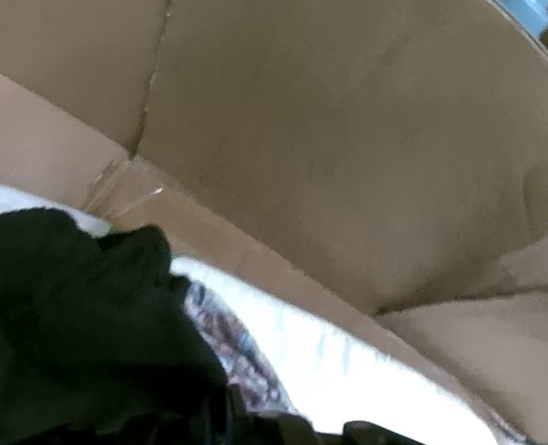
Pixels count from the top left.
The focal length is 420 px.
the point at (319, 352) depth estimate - 269 mm
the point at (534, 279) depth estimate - 179 mm
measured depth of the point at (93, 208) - 251 mm
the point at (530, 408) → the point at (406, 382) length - 118 mm
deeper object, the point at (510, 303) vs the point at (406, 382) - the point at (406, 382)
